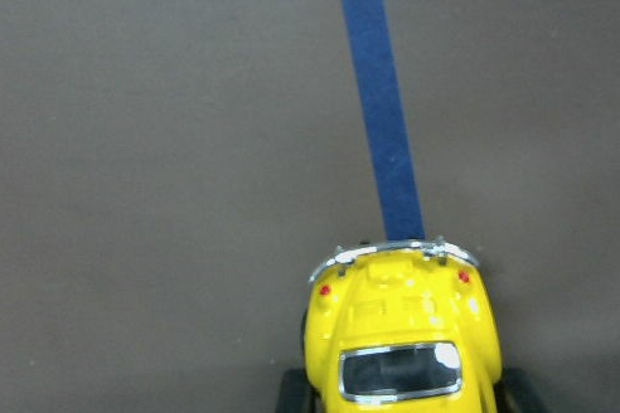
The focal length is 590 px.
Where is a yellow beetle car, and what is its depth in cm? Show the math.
Position in the image: (401, 335)
Edges: (307, 369), (501, 365)
Apparent span = √((501 − 307)² + (369 − 365)²) = 194 px
Real span ≈ 4.5 cm
Distance from the camera = focal length × real span / apparent span = 590 × 4.5 / 194 = 13.7 cm
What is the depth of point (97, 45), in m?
0.16
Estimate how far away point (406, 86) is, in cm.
14.6
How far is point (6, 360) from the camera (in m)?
0.18
